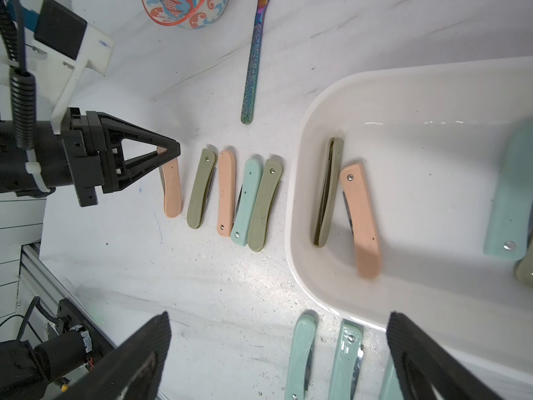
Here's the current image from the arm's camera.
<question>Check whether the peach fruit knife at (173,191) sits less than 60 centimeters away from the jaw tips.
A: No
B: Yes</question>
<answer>B</answer>
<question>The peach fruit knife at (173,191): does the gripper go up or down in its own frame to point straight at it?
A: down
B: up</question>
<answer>A</answer>
